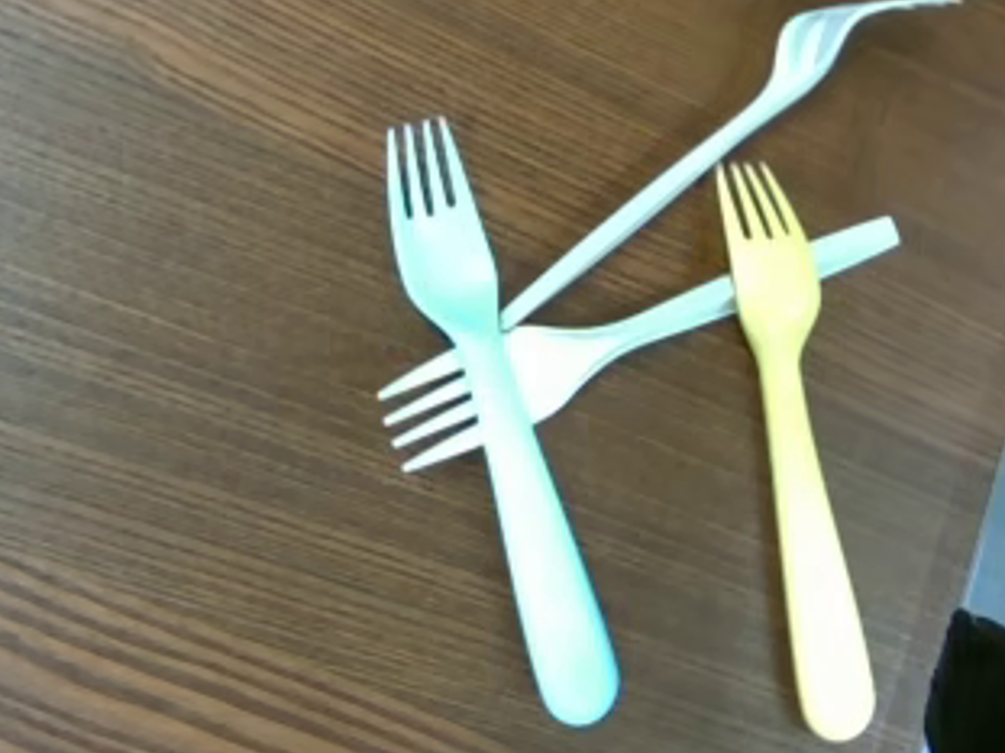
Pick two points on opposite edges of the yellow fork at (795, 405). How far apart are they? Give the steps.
Physical span ≈ 15.7 cm
Edge pixels: (757, 167), (849, 739)
Apparent span = √((849 - 757)² + (739 - 167)²) = 579 px
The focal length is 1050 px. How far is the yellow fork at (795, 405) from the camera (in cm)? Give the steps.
Depth = focal length × physical span / apparent span = 1050 × 15.7 / 579 = 28.5 cm
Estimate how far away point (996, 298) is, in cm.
31.3
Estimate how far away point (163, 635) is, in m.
0.25
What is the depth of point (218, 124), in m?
0.27
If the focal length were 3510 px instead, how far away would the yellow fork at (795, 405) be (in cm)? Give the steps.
Depth = focal length × physical span / apparent span = 3510 × 15.7 / 579 = 95.2 cm
